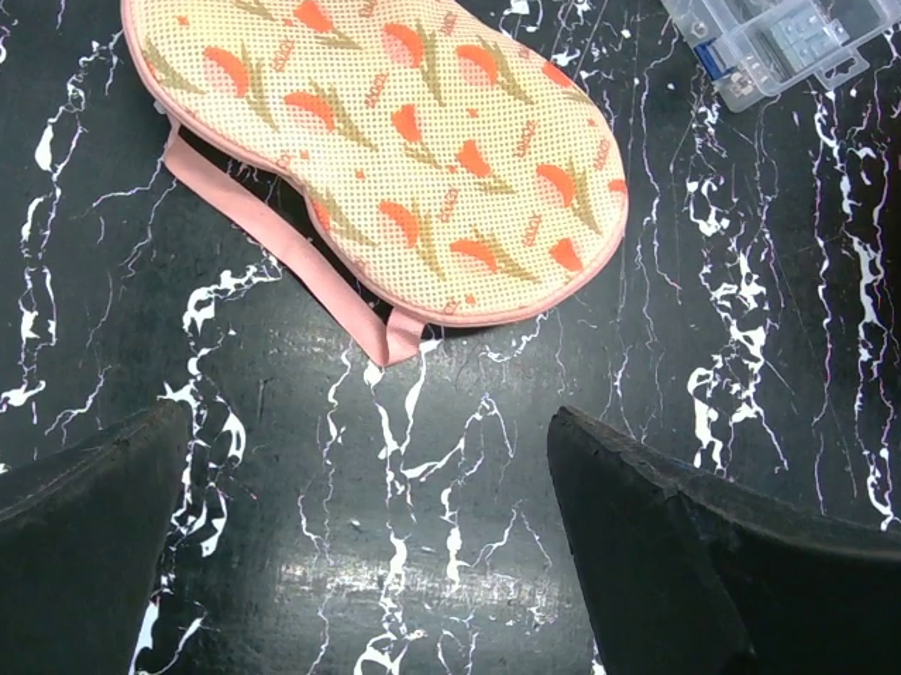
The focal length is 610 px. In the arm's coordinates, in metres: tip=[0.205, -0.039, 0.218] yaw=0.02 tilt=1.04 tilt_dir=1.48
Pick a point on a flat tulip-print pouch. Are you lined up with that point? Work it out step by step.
Flat tulip-print pouch: pixel (395, 140)
Where the gripper would land, going straight down: (302, 428)
Gap right in the picture: about 0.044 m
Gap up in the picture: about 0.157 m
Picture right, in the arm's axes = (cos(yaw), sin(yaw)) = (cos(0.02), sin(0.02)) = (1.000, 0.020)
Picture up, in the arm's axes = (-sin(yaw), cos(yaw)) = (-0.020, 1.000)
Move = gap right * picture right + gap up * picture up = 0.044 * (1.000, 0.020) + 0.157 * (-0.020, 1.000) = (0.041, 0.158) m
Goal = tip + move = (0.205, -0.039) + (0.041, 0.158) = (0.246, 0.119) m
Distance to move = sqrt(0.041^2 + 0.158^2) = 0.163 m
Lined up (within 0.02 m)? 0.163 >= 0.02, so no
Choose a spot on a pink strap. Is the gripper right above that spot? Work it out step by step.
Pink strap: pixel (254, 210)
Where the gripper would land, going straight down: (302, 428)
Gap right in the picture: about -0.031 m
Gap up in the picture: about 0.127 m
Picture right, in the arm's axes = (cos(yaw), sin(yaw)) = (cos(0.02), sin(0.02)) = (1.000, 0.020)
Picture up, in the arm's axes = (-sin(yaw), cos(yaw)) = (-0.020, 1.000)
Move = gap right * picture right + gap up * picture up = -0.031 * (1.000, 0.020) + 0.127 * (-0.020, 1.000) = (-0.034, 0.126) m
Goal = tip + move = (0.205, -0.039) + (-0.034, 0.126) = (0.171, 0.087) m
Distance to move = sqrt((-0.034)^2 + 0.126^2) = 0.131 m
Lined up (within 0.02 m)? 0.131 >= 0.02, so no
